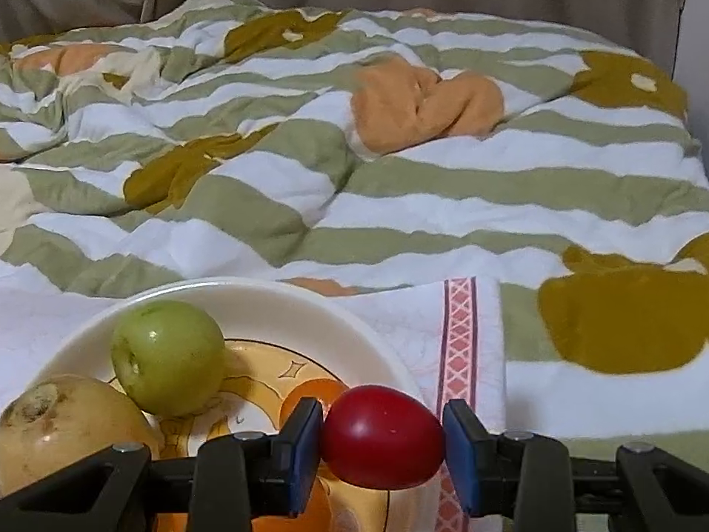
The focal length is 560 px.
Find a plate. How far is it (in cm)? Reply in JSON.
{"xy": [287, 337], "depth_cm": 26.7}
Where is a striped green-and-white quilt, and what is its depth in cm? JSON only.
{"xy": [340, 153], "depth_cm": 68.8}
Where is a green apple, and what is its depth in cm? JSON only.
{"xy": [167, 347], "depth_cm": 22.2}
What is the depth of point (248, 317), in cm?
27.0
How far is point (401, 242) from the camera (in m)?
0.60
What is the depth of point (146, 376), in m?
0.22
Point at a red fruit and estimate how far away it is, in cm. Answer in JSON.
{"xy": [381, 441], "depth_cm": 12.7}
